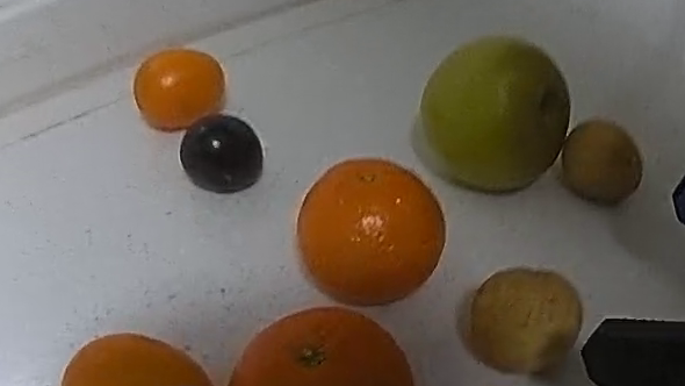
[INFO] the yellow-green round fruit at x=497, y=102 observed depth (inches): 8.1
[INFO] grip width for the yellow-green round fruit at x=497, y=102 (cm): 4.7
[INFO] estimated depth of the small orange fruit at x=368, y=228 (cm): 18.1
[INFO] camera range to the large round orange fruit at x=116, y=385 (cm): 14.7
